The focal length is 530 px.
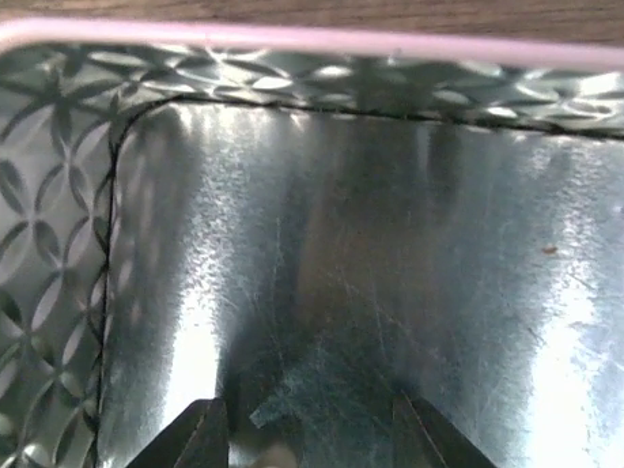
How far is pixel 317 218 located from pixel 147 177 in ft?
0.107

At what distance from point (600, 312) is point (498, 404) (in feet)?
0.080

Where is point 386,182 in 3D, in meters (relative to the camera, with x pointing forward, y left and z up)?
(0.095, -0.013, 0.009)

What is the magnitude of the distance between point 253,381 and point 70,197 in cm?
4.6

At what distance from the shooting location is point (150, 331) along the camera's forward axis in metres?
0.100

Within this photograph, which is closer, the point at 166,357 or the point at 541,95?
the point at 541,95

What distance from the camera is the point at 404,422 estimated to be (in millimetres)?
89

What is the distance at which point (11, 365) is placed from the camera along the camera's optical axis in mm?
73

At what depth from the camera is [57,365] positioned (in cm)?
8.6

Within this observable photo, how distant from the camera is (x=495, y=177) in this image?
0.305 ft

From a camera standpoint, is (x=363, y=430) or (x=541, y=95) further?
(x=363, y=430)

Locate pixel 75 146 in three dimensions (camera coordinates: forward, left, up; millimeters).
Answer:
(82, 37, 14)

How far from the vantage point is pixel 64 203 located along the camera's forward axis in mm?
82

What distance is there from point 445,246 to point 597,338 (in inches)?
1.23

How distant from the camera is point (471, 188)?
0.093 m

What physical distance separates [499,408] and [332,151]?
0.182 ft

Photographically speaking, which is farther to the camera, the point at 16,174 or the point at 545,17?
the point at 545,17

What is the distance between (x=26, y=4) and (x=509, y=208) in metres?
0.099

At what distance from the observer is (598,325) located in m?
0.094

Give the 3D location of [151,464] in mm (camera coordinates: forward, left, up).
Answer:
(68, 21, -30)

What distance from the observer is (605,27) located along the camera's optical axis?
9.4 centimetres
